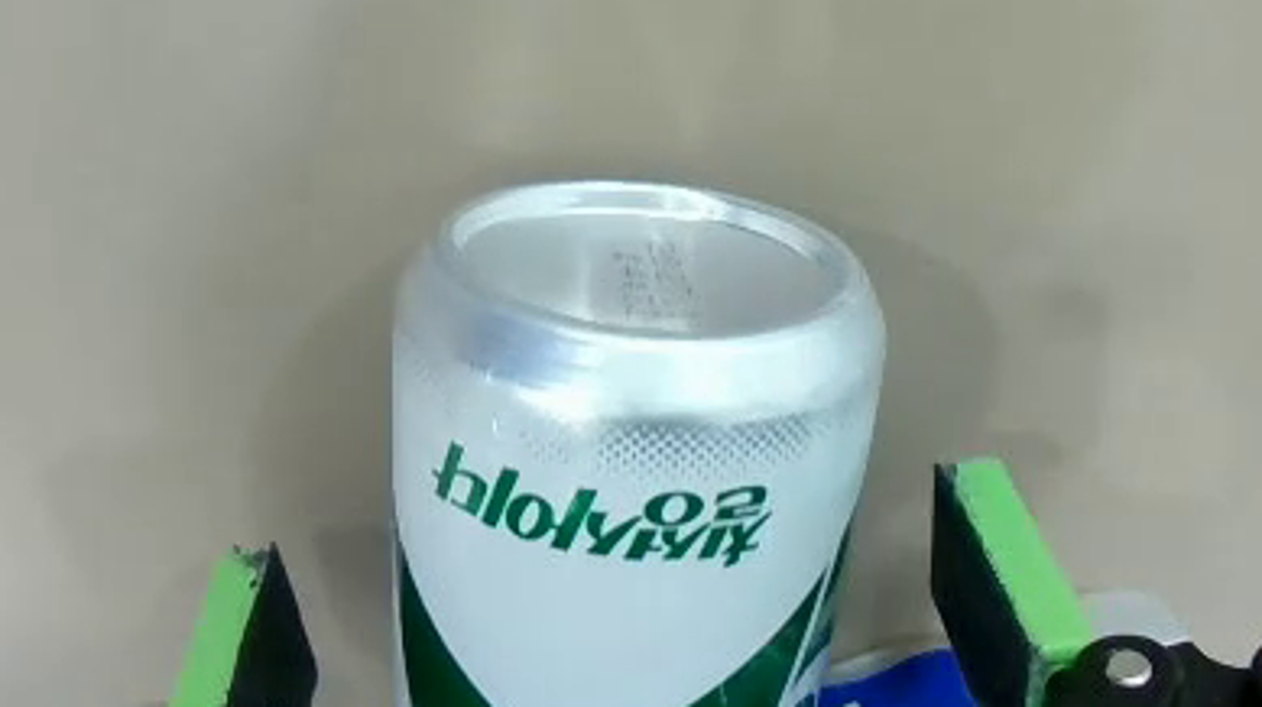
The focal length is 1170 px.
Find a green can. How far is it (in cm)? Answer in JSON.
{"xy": [634, 481], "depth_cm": 10.2}
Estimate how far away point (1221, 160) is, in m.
0.162
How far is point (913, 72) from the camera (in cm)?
15.2
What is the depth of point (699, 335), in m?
0.106
